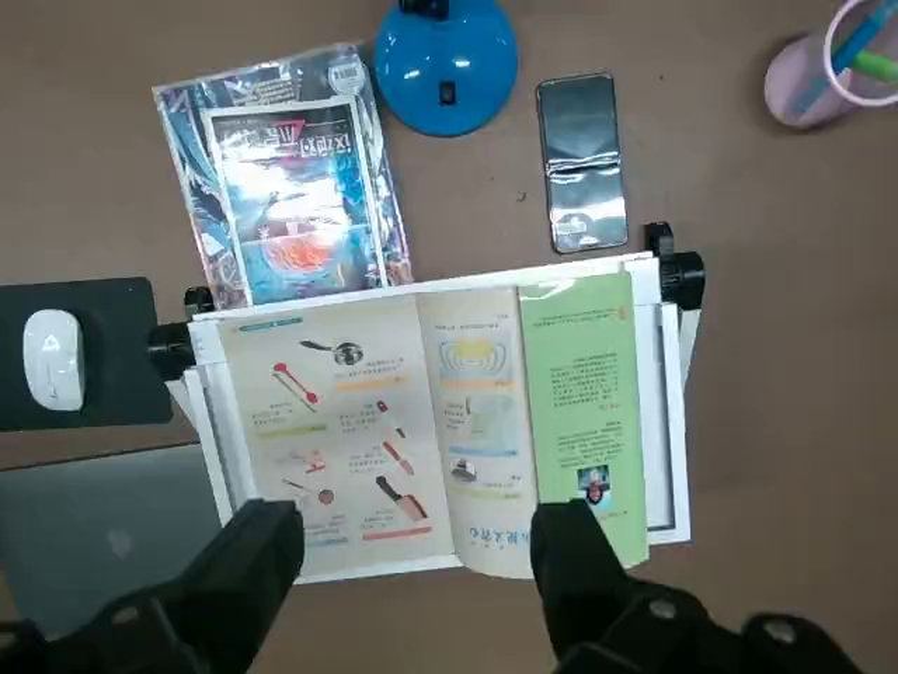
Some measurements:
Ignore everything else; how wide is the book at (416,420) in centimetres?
I'd say 33.0 centimetres.
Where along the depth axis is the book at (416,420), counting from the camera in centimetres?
46.4 centimetres or so.
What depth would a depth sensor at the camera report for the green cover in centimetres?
40.5 centimetres or so.
